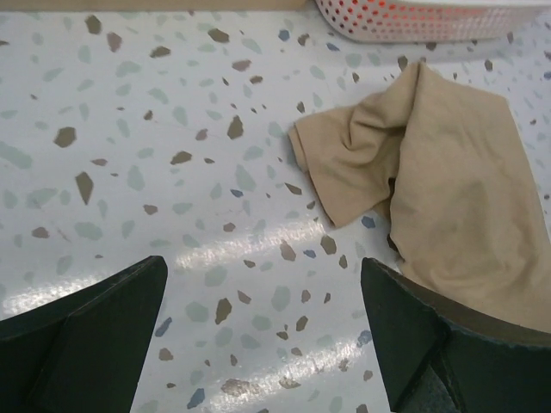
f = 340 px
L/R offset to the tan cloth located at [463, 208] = Right 7 in
